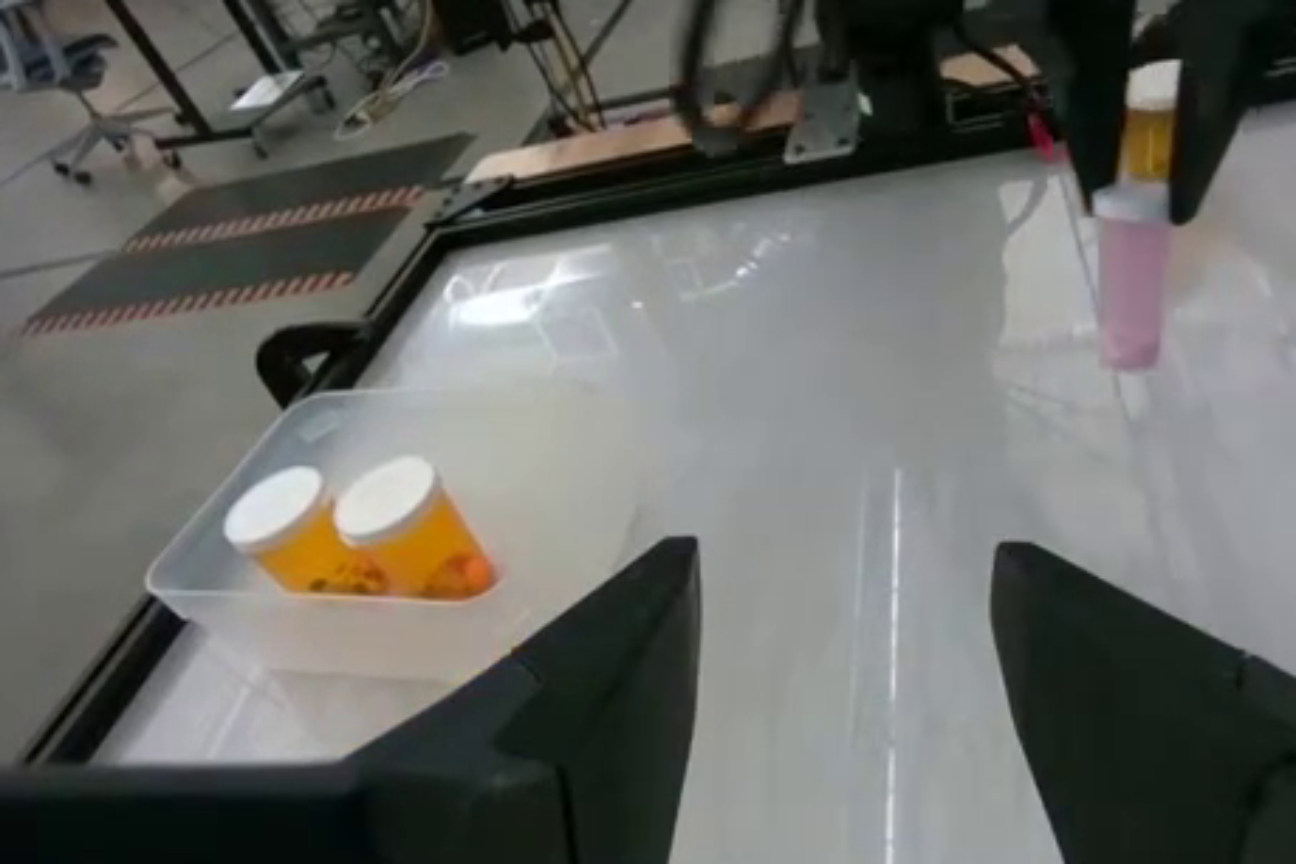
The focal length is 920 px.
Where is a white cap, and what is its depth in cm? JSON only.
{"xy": [266, 518], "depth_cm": 39.7}
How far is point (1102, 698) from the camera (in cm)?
7.9
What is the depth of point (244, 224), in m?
3.26
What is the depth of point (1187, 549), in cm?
35.2
